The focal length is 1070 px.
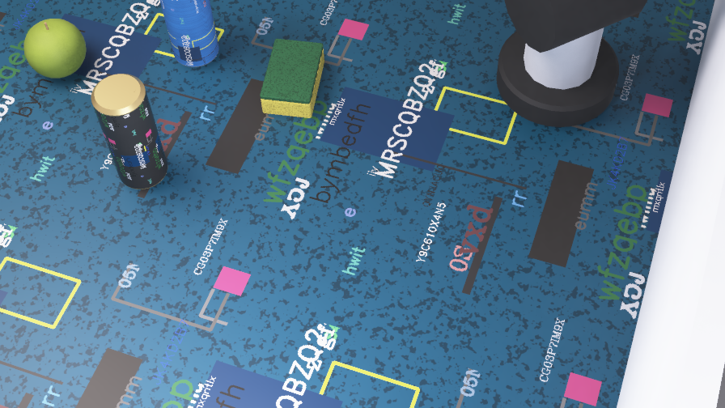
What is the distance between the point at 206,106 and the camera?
47.47 inches

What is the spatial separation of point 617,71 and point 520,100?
11.4 cm

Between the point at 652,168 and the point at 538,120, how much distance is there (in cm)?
13.2

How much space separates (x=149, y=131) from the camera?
3.540 ft

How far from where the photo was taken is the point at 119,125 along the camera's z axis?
3.436 ft

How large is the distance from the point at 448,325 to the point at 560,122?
0.272 metres

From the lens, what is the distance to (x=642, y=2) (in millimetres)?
1073

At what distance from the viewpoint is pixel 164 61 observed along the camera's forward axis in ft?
4.083

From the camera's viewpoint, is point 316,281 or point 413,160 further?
point 413,160

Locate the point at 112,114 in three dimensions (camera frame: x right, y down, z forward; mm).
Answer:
(-241, -86, 1035)

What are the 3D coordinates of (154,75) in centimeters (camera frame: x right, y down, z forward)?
(-23.8, -14.7, 123.3)

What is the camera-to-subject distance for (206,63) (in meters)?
1.234

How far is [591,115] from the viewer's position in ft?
3.834

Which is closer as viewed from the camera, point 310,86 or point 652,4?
point 310,86

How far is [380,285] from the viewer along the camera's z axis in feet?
3.521

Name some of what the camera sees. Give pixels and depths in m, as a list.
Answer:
- sponge [292,78]: 1.184 m
- can [129,130]: 1.057 m

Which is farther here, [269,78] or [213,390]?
[269,78]

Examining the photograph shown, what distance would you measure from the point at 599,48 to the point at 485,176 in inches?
7.90
